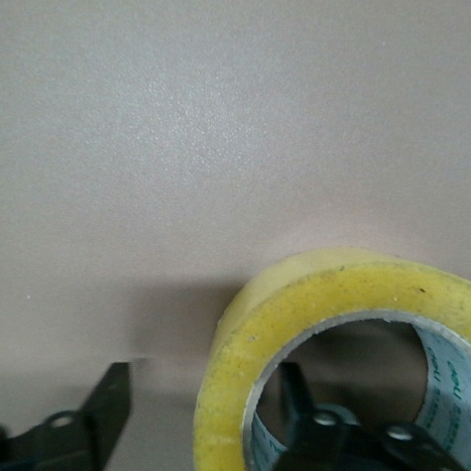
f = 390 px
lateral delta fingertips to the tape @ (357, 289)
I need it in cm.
Right 4.7 centimeters.
